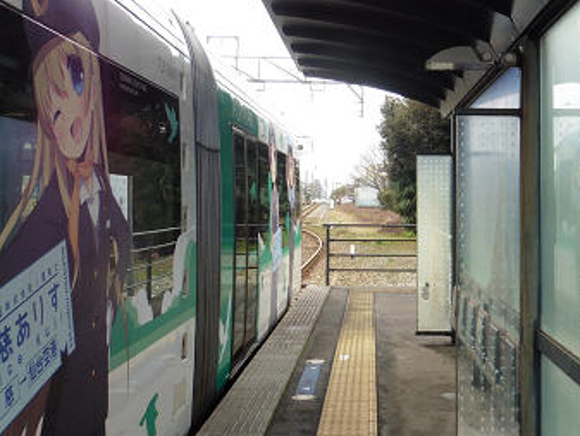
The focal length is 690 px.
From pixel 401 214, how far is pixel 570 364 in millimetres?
22664

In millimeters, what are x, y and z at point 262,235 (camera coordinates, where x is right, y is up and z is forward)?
(-286, -180, 7668)

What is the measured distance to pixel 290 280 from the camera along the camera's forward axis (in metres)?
10.6

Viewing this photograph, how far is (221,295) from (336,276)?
12.0 metres

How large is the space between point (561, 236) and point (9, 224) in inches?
115

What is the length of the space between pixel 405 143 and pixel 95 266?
74.3 feet

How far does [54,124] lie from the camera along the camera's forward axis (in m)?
2.60

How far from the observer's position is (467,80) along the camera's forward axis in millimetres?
6662

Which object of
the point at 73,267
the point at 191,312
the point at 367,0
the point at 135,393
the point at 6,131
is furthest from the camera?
the point at 367,0

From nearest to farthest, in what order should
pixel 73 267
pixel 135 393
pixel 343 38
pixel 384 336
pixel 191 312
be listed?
pixel 73 267
pixel 135 393
pixel 191 312
pixel 343 38
pixel 384 336

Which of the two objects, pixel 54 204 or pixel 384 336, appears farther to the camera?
pixel 384 336

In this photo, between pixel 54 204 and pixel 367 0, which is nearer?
pixel 54 204

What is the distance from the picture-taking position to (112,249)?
10.5 ft

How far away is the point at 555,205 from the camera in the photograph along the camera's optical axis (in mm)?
4024

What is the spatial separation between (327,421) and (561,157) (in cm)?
275

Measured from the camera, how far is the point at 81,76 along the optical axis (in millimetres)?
2842

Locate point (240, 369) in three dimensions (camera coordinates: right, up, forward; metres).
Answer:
(-0.46, -1.44, 6.88)

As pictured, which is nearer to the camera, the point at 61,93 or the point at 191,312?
the point at 61,93

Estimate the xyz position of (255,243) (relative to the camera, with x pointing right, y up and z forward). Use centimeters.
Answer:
(-34, -25, 718)

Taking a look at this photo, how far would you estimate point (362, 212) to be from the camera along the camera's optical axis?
5503 centimetres

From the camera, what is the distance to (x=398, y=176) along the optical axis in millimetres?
26146

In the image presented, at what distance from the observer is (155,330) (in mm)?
3843

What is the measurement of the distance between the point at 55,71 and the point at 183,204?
69.0 inches
